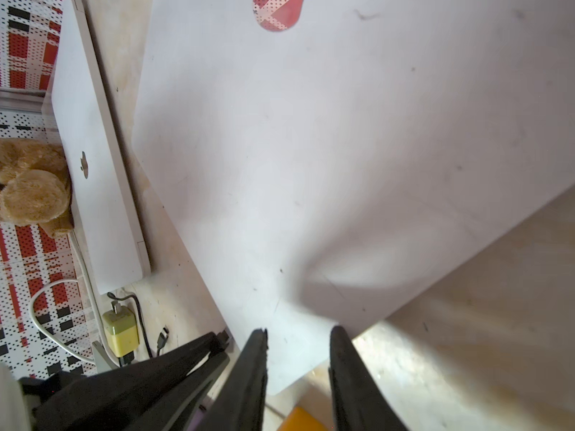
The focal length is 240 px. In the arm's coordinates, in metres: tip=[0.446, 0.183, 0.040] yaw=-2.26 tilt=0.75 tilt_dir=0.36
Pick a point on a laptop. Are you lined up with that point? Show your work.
Laptop: at (95, 172)
Going straight down, the gripper lands at: (315, 333)
Error right in the picture ≈ -0.312 m
Error up in the picture ≈ 0.068 m
Picture right, in the arm's axes = (cos(yaw), sin(yaw)) = (cos(-2.26), sin(-2.26)) = (-0.636, -0.772)
Picture up, in the arm's axes = (-sin(yaw), cos(yaw)) = (0.772, -0.636)
Move = error right * picture right + error up * picture up = -0.312 * (-0.636, -0.772) + 0.068 * (0.772, -0.636) = (0.251, 0.198) m
Target = tip + move = (0.446, 0.183) + (0.251, 0.198) = (0.697, 0.381) m
Distance to move = sqrt(0.251^2 + 0.198^2) = 0.320 m
Lined up (within 0.02 m)? 0.320 >= 0.02, so no
